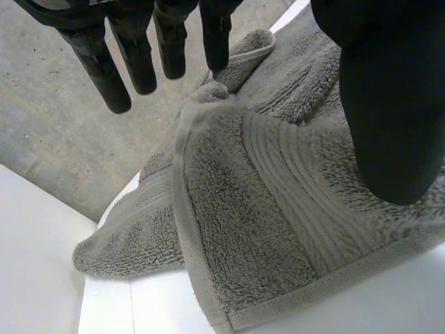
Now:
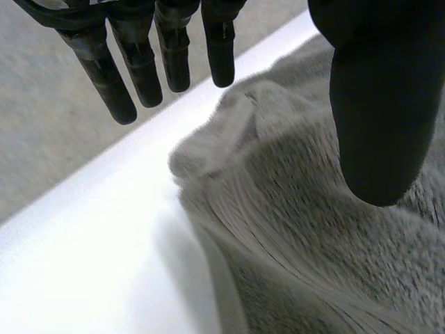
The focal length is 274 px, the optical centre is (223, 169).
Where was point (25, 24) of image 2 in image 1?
out of view
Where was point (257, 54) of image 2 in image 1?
out of view
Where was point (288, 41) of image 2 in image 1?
out of view
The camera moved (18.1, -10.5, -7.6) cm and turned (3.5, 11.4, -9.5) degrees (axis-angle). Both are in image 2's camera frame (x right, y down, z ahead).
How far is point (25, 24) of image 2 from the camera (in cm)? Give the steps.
Match in image 1: out of view, so can't triangulate
Depth ~ 48.3 cm
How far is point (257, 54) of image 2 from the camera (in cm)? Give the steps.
Match in image 1: out of view, so can't triangulate
Depth ~ 62.0 cm
